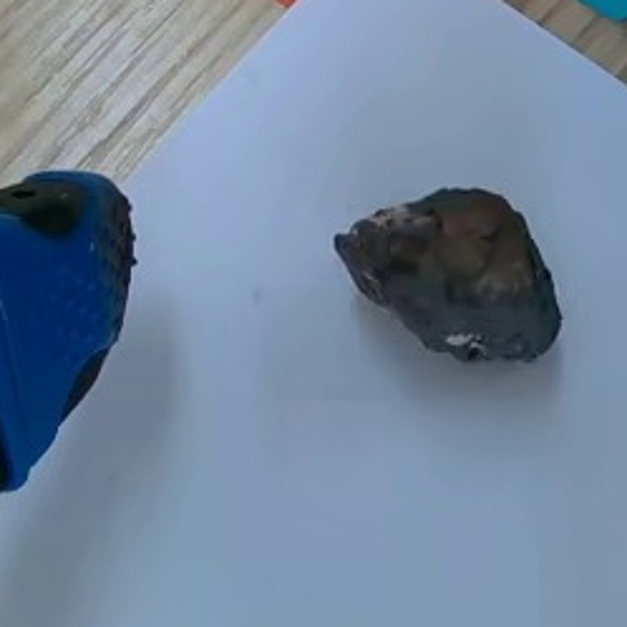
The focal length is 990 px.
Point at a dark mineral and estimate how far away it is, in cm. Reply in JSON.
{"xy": [449, 260], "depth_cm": 11.1}
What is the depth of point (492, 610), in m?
0.12
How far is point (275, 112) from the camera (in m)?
0.14
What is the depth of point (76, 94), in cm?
13.8
